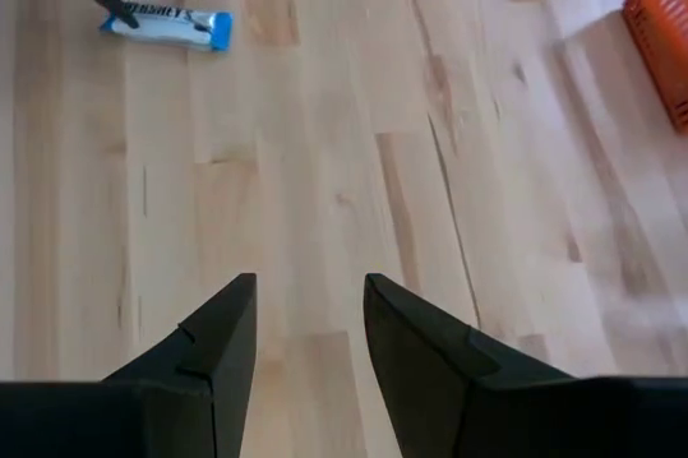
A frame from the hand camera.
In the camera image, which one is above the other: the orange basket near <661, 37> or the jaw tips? the orange basket near <661, 37>
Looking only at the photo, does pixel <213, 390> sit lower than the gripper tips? yes
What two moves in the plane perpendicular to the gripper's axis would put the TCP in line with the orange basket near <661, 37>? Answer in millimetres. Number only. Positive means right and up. [+282, +81]
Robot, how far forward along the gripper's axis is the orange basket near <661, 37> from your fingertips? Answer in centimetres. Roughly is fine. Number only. 26
